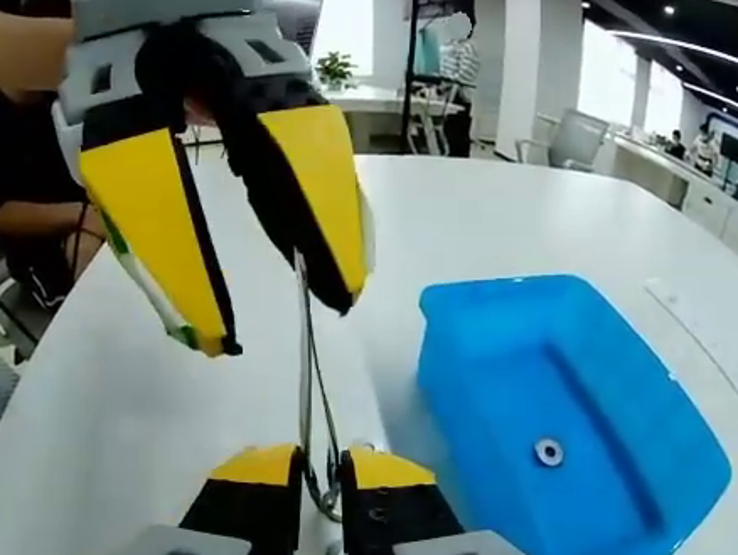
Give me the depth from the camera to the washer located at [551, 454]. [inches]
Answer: The washer located at [551, 454] sits about 5.9 inches away.
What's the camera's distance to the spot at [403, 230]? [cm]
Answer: It's 36.2 centimetres away.
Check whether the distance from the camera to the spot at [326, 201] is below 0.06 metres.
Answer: no
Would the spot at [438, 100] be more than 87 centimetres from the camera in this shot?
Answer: yes
